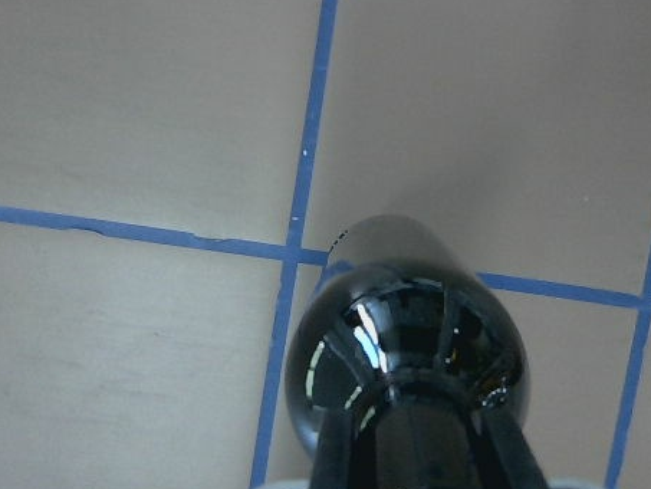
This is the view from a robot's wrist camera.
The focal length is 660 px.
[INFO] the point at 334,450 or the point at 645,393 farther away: point at 645,393
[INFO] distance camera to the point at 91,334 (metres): 0.446
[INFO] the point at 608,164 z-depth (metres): 0.427
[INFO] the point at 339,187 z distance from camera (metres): 0.431
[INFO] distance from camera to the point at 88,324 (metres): 0.445
